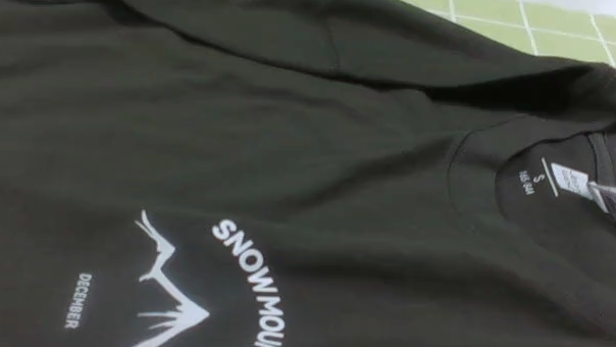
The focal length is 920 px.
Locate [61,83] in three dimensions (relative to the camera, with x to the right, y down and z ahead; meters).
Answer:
(-0.113, -0.042, 0.429)

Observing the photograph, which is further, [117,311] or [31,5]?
[31,5]

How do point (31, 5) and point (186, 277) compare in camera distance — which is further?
point (31, 5)

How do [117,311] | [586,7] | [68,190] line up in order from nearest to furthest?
[117,311]
[68,190]
[586,7]

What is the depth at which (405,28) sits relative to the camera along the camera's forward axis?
521mm

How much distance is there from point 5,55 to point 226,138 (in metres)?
0.114

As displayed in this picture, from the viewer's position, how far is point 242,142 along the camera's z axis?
1.376 feet

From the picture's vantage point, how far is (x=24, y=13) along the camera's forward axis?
47.3cm

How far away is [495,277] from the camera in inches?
14.32

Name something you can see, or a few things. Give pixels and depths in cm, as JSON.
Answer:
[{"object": "collar", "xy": [600, 188], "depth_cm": 42.9}]

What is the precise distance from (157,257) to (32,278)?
46 millimetres

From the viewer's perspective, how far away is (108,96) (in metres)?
0.427

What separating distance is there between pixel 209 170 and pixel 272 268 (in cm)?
6.6

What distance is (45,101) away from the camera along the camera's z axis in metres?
0.415

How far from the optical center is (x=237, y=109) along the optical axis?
44.0 centimetres

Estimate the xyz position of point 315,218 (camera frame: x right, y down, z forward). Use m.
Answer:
(0.003, 0.019, 0.383)

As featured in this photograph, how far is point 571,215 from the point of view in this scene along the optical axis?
0.411m

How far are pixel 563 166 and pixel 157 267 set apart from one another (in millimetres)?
209
